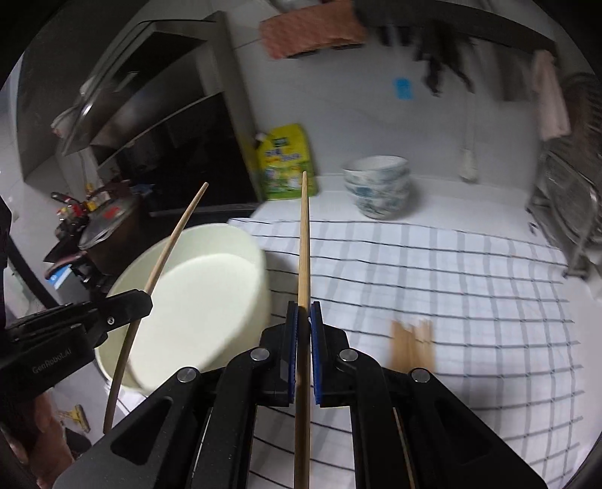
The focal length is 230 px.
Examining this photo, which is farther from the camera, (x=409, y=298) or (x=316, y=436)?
(x=409, y=298)

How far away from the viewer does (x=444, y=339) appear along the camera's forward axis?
0.220 meters

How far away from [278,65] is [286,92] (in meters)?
0.069

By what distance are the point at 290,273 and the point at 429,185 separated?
0.352m

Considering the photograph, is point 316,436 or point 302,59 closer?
point 316,436

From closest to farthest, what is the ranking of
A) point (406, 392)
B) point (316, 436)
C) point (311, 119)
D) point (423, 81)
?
point (406, 392) → point (316, 436) → point (423, 81) → point (311, 119)

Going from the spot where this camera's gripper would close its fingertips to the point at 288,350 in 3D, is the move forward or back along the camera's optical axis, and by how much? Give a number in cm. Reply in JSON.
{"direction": "back", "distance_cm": 4.9}

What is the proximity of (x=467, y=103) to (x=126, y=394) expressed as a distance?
76.4 centimetres

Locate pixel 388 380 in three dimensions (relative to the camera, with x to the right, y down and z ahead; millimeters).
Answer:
(30, 44, 70)

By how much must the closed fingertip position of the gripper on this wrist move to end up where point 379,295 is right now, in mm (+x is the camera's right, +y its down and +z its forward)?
(100, 15, 161)

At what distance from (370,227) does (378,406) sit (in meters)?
0.341

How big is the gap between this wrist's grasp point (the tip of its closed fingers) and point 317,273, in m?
0.214

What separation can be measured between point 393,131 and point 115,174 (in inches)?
39.43

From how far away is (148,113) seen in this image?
1.456 feet

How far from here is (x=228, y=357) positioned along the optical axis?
0.649ft

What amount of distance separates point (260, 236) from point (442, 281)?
32.9 cm

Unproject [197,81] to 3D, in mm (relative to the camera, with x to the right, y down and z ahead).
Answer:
(-229, -383, 356)

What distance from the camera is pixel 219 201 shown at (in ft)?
1.932

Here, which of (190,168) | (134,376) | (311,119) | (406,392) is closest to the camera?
(406,392)

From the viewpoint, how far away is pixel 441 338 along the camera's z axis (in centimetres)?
22.2

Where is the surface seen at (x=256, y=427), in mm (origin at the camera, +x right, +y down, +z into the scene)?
(-48, 179, 190)

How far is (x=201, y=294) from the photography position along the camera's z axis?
32.6 cm

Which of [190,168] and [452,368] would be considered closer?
[452,368]

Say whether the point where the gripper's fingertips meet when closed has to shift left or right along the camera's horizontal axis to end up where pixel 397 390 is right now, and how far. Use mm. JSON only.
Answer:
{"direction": "right", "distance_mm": 31}

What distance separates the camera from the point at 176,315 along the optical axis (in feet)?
0.993

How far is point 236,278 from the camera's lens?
33.8 cm

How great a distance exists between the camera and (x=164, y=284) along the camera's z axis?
0.362 metres
